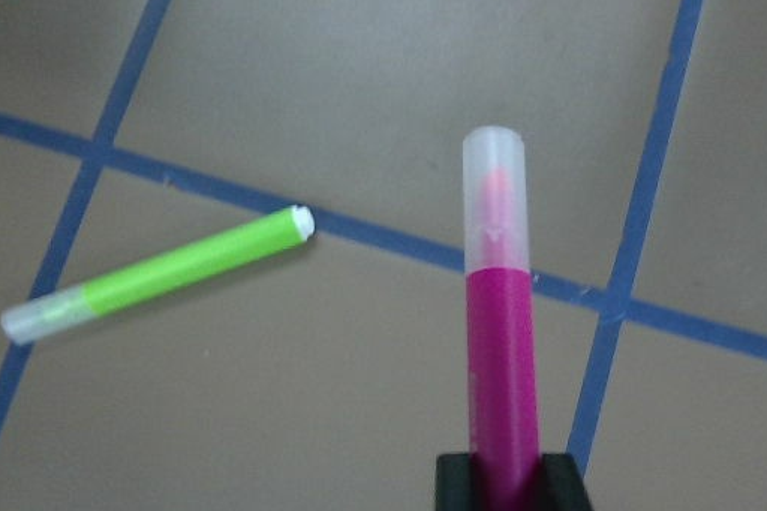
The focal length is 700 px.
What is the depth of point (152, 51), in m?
0.32
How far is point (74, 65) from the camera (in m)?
0.32
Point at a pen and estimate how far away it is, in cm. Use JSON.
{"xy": [202, 258], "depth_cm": 29.0}
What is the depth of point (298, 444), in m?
0.29
